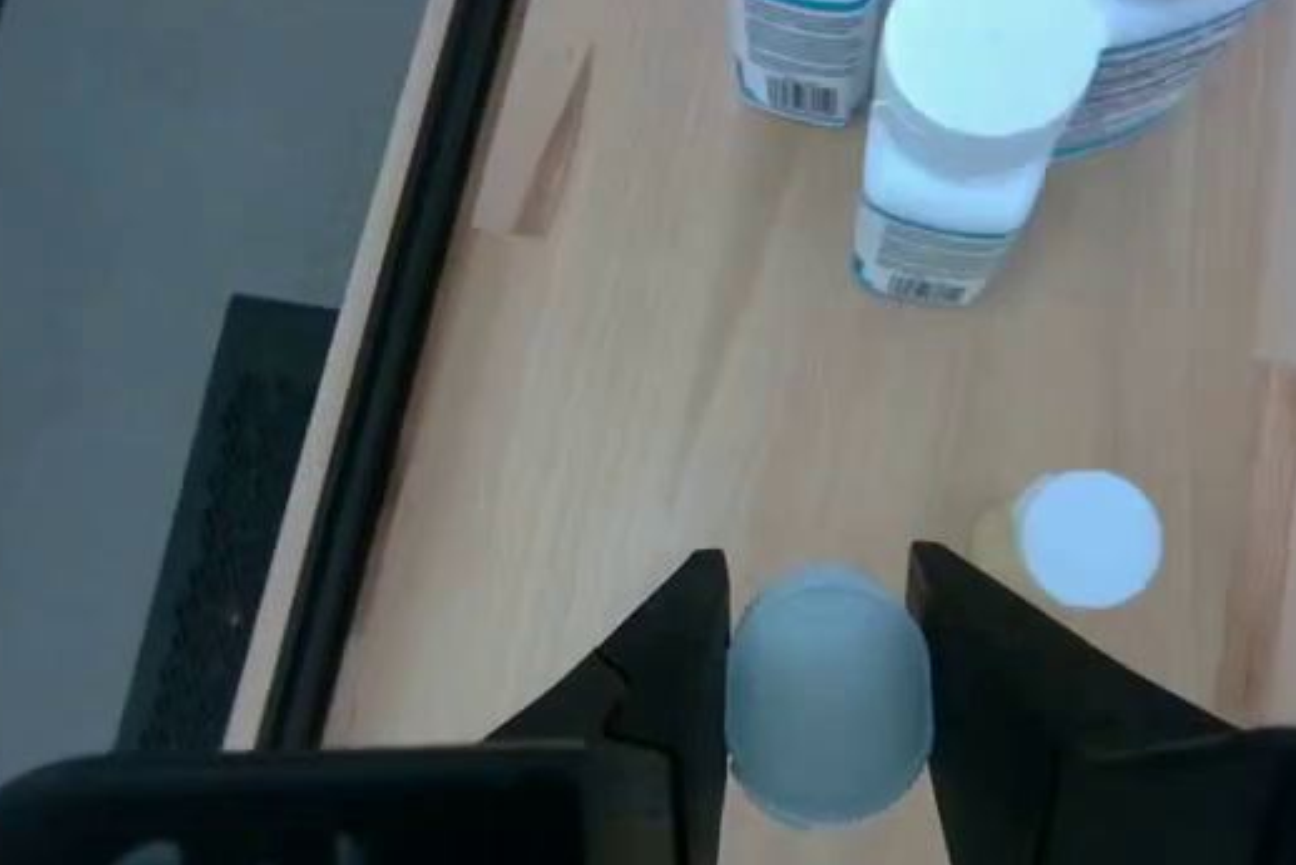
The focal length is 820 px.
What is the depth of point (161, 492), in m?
1.188
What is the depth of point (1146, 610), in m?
0.209
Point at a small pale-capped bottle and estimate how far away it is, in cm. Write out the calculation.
Location: (828, 695)
Endpoints: (829, 567), (829, 826)
Apparent size = 826 - 567 = 259 px
True size ≈ 2.9 cm
Distance = focal length · true size / apparent size = 820 · 2.9 / 259 = 9.2 cm
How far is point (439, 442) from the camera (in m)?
0.388
